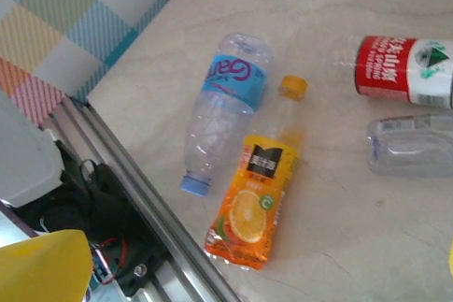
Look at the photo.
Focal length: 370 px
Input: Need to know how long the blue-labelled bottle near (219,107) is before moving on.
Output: around 20.4 cm
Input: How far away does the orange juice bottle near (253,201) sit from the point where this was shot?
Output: around 35.1 cm
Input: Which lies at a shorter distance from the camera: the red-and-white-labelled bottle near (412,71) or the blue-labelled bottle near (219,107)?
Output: the red-and-white-labelled bottle
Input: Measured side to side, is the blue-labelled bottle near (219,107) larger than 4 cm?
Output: yep
